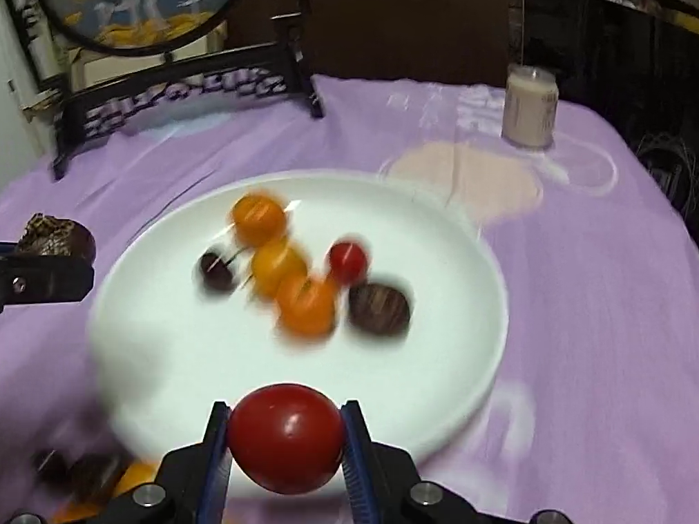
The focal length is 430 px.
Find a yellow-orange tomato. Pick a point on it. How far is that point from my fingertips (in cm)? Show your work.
Where the fingertips would meet: pixel (293, 424), depth: about 12.9 cm
Yellow-orange tomato: pixel (258, 216), depth: about 30.1 cm
Ahead = object depth - fingertip depth = 30.1 - 12.9 = 17.2 cm
Right of the fingertips: about -2.3 cm
Down from the fingertips: about -10.2 cm
Straight-line distance = sqrt(ahead^2 + right^2 + down^2) = sqrt(17.2^2 + (-2.3)^2 + (-10.2)^2) = 20.1 cm
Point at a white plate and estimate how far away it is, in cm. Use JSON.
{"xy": [174, 350], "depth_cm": 26.3}
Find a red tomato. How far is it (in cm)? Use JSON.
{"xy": [285, 434], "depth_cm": 10.2}
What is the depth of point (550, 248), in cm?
28.9
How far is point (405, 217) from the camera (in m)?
0.305
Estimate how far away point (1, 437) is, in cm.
23.0
